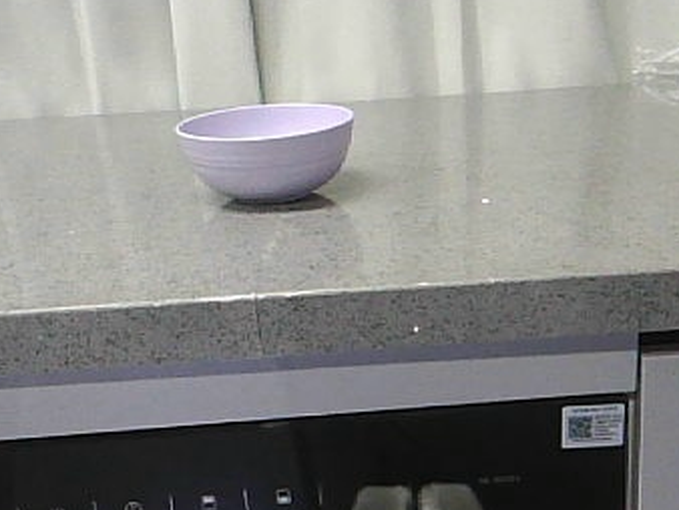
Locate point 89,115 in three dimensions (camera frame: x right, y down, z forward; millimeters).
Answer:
(-282, -157, 1196)

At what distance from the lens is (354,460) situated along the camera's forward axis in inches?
24.83

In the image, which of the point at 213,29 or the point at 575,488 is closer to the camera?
the point at 575,488

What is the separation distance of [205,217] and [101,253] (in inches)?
3.48

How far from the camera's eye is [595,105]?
1054 mm

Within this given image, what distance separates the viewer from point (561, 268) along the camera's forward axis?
1.909 ft

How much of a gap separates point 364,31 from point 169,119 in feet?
0.789

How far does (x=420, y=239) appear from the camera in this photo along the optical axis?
2.143 feet

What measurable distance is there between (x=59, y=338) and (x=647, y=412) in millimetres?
352

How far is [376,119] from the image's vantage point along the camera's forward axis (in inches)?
42.01

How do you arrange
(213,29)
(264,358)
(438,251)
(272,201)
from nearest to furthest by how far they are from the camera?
(264,358)
(438,251)
(272,201)
(213,29)

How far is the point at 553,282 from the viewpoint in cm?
56.7

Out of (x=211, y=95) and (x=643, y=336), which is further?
(x=211, y=95)

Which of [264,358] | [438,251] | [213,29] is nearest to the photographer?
[264,358]

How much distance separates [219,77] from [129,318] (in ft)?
2.117

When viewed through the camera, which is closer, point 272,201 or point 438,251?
point 438,251

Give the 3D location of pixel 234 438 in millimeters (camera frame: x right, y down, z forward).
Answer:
(-65, 114, 626)

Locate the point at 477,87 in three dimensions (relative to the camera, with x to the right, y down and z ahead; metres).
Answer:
(0.161, -0.195, 1.187)

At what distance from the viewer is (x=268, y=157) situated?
714mm

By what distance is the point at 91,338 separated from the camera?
58.7cm

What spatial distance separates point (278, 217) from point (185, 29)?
512mm

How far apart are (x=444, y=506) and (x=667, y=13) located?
115.8 cm

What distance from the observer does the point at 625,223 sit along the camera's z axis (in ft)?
2.142
